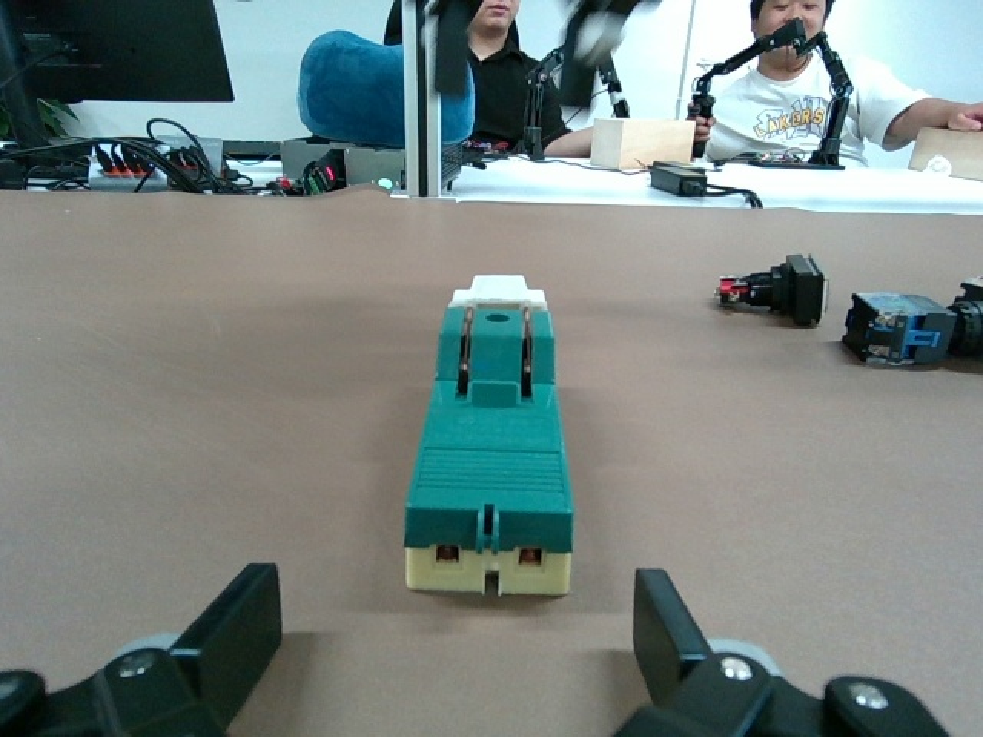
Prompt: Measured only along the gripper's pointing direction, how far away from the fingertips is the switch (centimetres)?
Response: 0.6 centimeters

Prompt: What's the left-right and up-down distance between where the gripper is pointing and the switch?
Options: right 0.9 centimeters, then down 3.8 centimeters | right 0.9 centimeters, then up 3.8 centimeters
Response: right 0.9 centimeters, then up 3.8 centimeters

